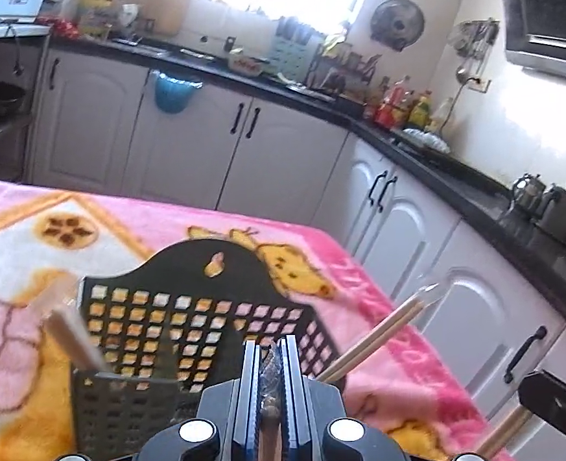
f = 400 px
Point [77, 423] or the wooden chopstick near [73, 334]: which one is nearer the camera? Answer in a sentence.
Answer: The wooden chopstick near [73, 334] is nearer the lens.
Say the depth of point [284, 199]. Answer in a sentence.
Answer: The camera is 168.6 cm from point [284, 199].
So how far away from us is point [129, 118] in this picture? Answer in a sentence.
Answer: It's about 142.3 cm away.
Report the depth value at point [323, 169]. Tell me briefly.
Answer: 165.0 cm, roughly.
